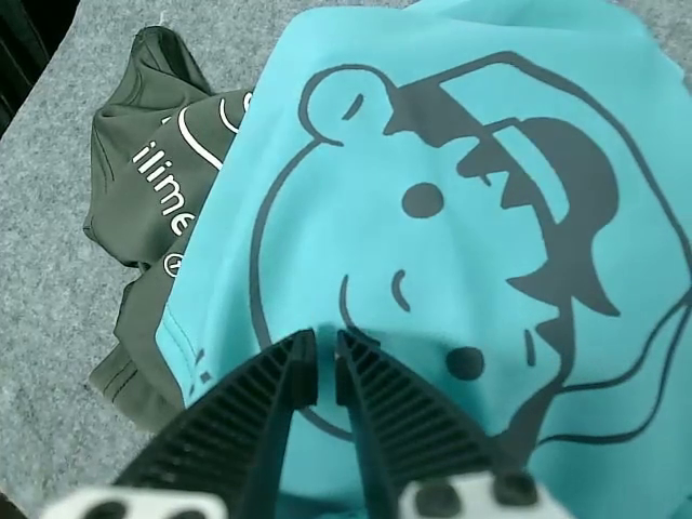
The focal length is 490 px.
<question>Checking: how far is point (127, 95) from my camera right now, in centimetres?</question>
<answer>About 29.7 centimetres</answer>
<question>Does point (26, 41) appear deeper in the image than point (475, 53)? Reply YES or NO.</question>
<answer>YES</answer>
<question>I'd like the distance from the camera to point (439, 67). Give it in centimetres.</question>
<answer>About 14.1 centimetres</answer>
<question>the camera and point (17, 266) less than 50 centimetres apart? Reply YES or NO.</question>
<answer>YES</answer>
